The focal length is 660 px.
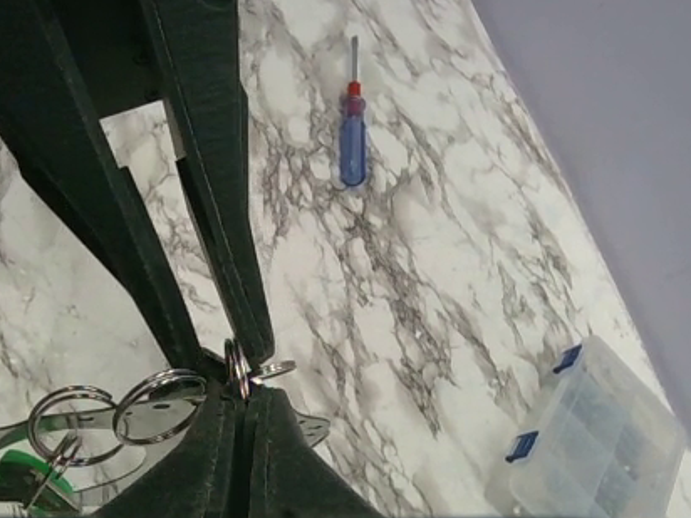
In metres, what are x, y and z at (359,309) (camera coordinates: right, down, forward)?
(0.011, 0.043, 0.551)

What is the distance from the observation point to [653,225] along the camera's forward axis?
2.428ft

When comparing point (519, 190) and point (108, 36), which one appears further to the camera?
point (519, 190)

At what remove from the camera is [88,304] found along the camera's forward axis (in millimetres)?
429

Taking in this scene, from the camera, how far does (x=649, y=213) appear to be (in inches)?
29.26

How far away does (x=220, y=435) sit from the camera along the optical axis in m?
0.10

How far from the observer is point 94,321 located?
42.5 centimetres

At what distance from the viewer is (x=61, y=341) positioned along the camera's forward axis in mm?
407

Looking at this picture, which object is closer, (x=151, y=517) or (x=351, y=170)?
(x=151, y=517)

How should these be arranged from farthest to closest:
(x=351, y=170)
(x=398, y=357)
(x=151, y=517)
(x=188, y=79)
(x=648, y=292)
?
(x=648, y=292)
(x=351, y=170)
(x=398, y=357)
(x=188, y=79)
(x=151, y=517)

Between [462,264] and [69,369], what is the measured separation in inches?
15.02

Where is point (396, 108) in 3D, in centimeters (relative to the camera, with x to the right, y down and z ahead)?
(5.2, -15.6, 71.0)

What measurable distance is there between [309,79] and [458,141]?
18.3 cm

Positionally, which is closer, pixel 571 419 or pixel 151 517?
pixel 151 517

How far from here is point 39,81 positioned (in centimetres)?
11.4

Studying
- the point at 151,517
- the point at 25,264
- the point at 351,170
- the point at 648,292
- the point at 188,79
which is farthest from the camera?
the point at 648,292

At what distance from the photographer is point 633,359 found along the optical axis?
2.355ft

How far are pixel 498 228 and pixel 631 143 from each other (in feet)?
0.62

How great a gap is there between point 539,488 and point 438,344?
0.14 meters

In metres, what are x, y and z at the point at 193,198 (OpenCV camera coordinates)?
(-0.032, -0.012, 0.137)

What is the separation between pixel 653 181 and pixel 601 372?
24.6 centimetres

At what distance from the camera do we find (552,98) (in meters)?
0.83

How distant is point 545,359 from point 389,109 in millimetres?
296
